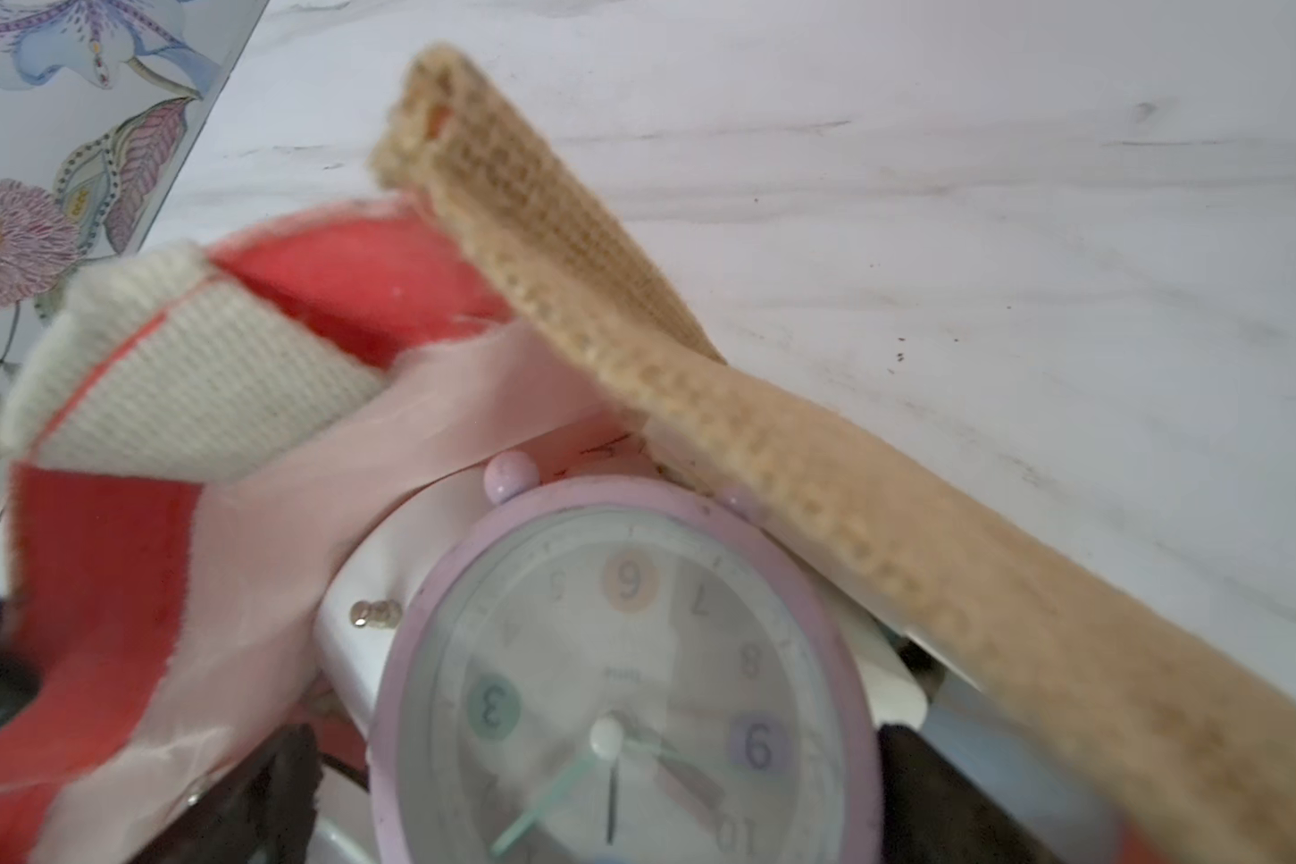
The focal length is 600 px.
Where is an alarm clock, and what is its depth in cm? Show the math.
Pixel: (618, 808)
Edges: (369, 719), (869, 714)
Span in pixels = sqrt((869 - 369)^2 + (719 - 714)^2) = 500 px
True span: about 7.5 cm
Distance = focal length * true span / span in pixels = 600 * 7.5 / 500 = 9.0 cm
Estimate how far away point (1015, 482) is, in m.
0.248
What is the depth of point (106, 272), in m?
0.063
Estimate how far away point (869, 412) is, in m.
0.267
